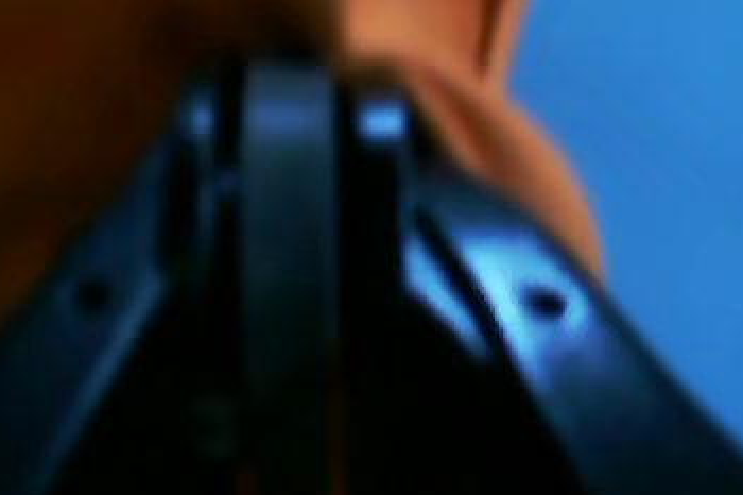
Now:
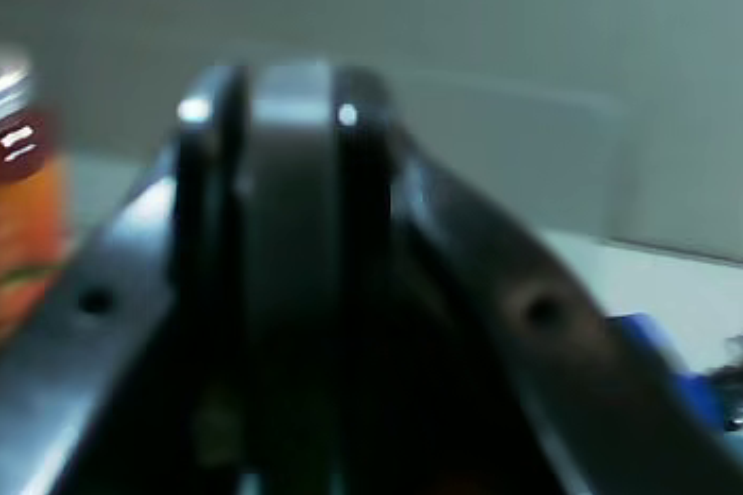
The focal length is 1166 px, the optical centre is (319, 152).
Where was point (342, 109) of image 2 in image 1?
on the gripper
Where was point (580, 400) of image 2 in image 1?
on the gripper
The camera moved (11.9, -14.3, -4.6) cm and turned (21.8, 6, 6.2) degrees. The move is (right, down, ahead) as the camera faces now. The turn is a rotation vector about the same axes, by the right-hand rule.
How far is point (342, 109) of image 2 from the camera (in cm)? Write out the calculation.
In image 1: it moves with the camera, so can't triangulate
Depth by eye ~ 10.3 cm
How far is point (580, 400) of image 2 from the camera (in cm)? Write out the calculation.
In image 1: it moves with the camera, so can't triangulate
Depth by eye ~ 7.3 cm
